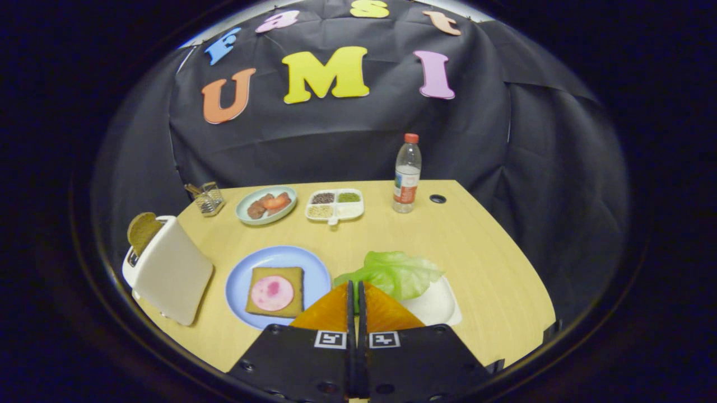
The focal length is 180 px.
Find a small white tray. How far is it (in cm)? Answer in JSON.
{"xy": [347, 210], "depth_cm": 48.9}
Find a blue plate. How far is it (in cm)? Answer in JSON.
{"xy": [277, 256], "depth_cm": 33.0}
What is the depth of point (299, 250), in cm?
32.9
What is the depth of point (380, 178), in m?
0.82
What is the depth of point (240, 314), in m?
0.19
